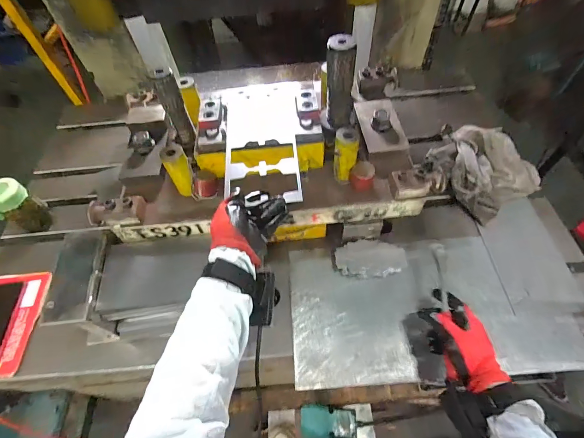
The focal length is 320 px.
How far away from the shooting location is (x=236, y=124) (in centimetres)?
58.0

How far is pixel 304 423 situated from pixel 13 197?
1072 millimetres

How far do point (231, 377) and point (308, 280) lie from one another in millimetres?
323

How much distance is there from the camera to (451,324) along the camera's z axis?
1.542ft

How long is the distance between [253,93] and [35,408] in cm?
142.2

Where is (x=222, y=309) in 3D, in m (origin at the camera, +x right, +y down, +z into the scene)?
(-0.076, 0.098, 0.345)

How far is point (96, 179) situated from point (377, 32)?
89.1 cm

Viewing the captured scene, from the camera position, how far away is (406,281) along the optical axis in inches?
24.39

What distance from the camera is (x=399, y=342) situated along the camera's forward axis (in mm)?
560

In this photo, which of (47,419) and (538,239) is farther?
(47,419)

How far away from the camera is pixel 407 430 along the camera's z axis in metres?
1.190

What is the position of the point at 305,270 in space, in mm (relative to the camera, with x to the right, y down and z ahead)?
(28, 106, 650)

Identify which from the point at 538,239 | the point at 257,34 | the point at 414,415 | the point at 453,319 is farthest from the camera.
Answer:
the point at 257,34

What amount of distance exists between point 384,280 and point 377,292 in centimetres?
2.8

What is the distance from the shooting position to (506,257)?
631 millimetres

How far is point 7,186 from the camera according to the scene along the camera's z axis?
0.665m

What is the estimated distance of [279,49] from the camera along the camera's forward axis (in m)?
2.297

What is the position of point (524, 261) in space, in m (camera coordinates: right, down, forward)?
(0.459, 0.084, 0.626)

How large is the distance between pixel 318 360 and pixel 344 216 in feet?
0.847

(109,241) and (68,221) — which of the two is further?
(68,221)

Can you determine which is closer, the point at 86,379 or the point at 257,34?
the point at 86,379

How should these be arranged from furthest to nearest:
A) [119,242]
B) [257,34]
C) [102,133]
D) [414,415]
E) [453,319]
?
[257,34]
[414,415]
[102,133]
[119,242]
[453,319]

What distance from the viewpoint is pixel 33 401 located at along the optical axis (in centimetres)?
118.5
